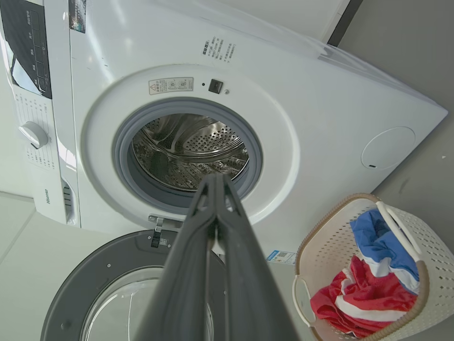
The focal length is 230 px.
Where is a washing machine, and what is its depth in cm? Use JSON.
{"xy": [173, 91], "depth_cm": 43.1}
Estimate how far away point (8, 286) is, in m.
1.594
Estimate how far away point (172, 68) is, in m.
0.398
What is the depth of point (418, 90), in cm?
54.6
